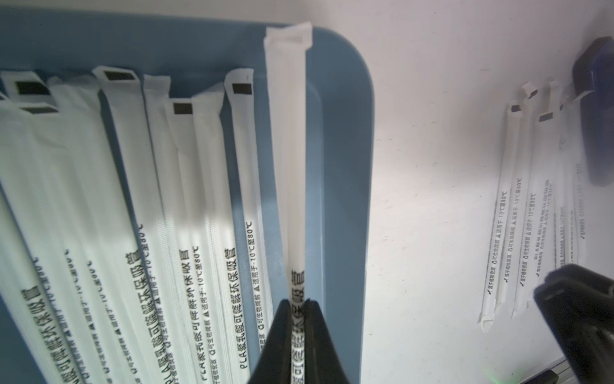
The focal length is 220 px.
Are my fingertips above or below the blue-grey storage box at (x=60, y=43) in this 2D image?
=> below
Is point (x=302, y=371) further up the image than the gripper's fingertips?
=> no
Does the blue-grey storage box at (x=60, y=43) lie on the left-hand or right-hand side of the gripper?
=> left
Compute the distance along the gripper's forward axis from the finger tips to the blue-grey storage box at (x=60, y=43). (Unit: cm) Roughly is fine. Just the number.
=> 3
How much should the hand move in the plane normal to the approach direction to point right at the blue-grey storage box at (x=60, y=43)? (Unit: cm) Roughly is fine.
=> 9 to the left, 10 up
